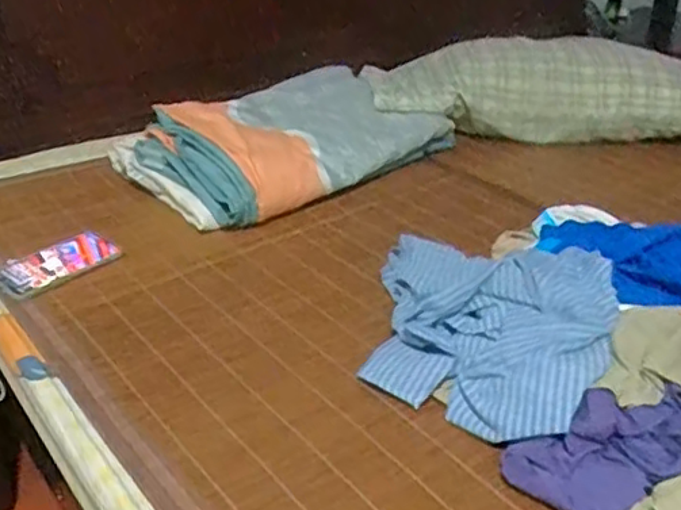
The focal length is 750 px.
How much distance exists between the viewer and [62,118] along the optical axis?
4.213 ft

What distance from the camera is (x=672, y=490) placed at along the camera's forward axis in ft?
2.10

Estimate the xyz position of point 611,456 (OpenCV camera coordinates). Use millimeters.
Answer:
(232, 173, 664)

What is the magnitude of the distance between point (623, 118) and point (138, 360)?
963 millimetres

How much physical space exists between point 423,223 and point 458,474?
1.638 ft

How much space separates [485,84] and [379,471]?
85.9cm

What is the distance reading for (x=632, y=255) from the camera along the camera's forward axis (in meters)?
0.90

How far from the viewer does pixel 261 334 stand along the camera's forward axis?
34.44 inches

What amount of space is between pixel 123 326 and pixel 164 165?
0.34 metres

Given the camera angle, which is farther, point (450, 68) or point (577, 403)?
point (450, 68)

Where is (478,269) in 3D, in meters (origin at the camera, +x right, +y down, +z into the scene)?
(0.158, 0.017, 0.874)

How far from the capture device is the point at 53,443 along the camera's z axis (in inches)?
27.47

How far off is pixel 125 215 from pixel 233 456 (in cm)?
49.7

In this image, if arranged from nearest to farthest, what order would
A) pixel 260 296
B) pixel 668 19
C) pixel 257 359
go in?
pixel 257 359 → pixel 260 296 → pixel 668 19

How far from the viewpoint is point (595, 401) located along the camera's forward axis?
2.275ft

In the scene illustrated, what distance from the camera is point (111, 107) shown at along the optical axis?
126.5cm

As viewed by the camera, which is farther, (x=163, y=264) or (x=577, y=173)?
(x=577, y=173)

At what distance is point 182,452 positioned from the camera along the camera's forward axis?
2.314 feet

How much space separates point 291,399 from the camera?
77.8 cm

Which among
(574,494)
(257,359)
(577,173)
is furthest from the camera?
(577,173)

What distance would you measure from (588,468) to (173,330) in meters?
0.47

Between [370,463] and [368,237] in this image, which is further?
[368,237]

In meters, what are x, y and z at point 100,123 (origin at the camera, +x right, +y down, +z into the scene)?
(-0.424, -0.232, 1.307)
